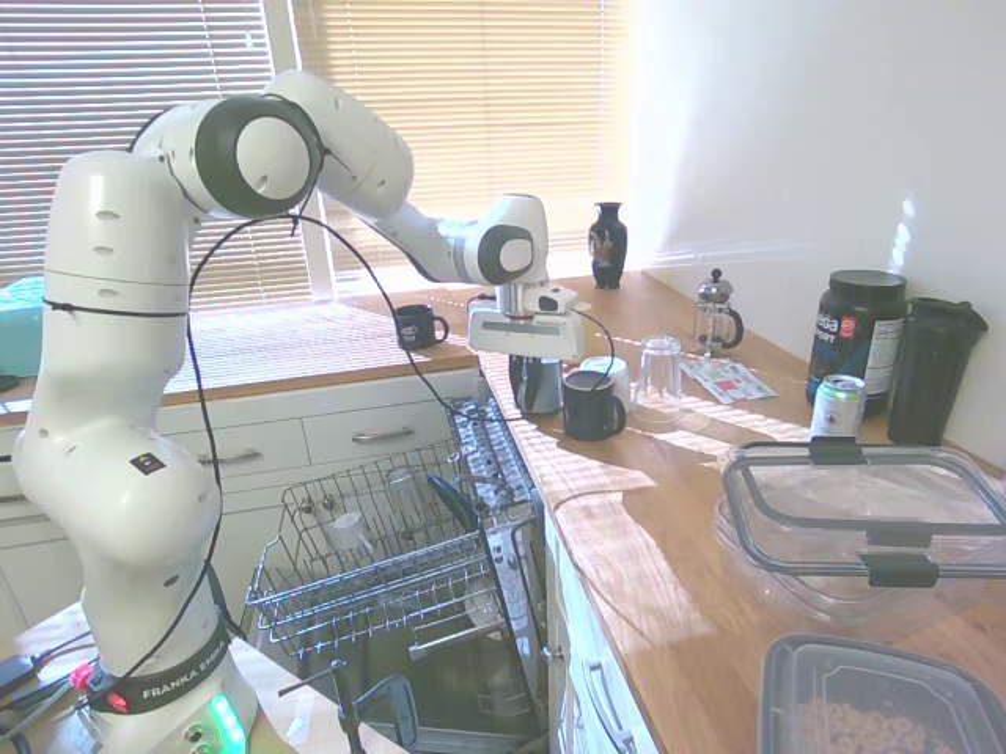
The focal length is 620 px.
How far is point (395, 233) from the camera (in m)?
0.867
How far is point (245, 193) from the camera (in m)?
0.534
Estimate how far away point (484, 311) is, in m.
1.021
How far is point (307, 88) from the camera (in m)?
0.616
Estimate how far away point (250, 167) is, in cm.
52.4
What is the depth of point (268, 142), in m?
0.527
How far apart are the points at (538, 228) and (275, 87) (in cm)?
42.6
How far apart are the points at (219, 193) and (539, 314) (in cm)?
52.5
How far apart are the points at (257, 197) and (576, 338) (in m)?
0.541
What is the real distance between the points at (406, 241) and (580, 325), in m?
0.299
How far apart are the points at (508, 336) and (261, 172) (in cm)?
54.2
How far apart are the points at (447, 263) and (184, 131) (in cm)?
41.1
